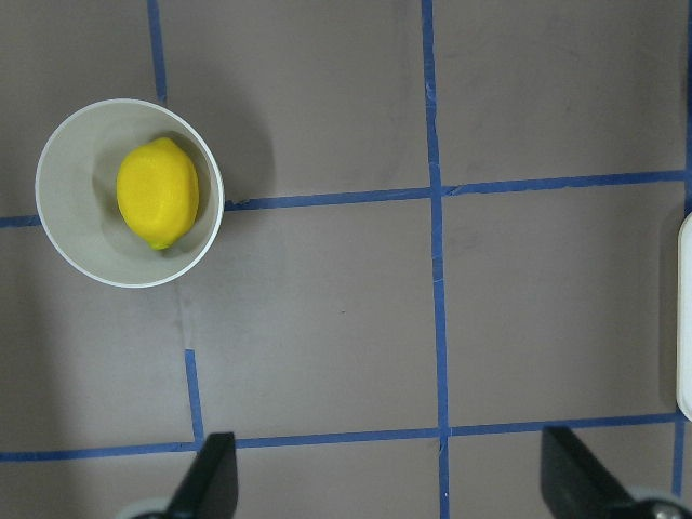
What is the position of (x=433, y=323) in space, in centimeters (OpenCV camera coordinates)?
(7.8, 6.6, 48.6)

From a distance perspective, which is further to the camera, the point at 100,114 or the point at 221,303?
the point at 221,303

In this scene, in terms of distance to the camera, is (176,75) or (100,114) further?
(176,75)

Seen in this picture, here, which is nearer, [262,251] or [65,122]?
[65,122]

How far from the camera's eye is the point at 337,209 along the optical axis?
470 millimetres

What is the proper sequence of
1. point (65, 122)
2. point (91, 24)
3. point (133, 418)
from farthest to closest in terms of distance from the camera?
point (133, 418)
point (91, 24)
point (65, 122)

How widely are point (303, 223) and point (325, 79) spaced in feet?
0.435

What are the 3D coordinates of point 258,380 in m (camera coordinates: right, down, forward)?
(-0.093, 0.123, 0.494)

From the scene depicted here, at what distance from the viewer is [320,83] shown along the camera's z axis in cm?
45.4

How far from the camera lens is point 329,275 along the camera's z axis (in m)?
0.479

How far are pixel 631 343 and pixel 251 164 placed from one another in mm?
406

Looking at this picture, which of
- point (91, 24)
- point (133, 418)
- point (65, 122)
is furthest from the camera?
point (133, 418)

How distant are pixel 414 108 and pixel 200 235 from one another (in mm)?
227

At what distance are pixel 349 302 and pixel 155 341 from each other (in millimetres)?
195

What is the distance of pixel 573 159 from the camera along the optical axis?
1.521 ft

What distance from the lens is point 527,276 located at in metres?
0.479

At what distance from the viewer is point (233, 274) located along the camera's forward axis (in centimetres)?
48.0

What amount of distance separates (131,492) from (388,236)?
37.2 centimetres

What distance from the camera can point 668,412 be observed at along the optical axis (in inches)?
19.65

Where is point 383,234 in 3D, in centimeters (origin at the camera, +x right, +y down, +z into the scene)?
(2.9, -2.1, 47.4)

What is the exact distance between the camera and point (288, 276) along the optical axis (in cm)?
48.0

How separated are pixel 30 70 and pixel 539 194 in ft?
1.580

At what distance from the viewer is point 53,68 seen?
453 mm
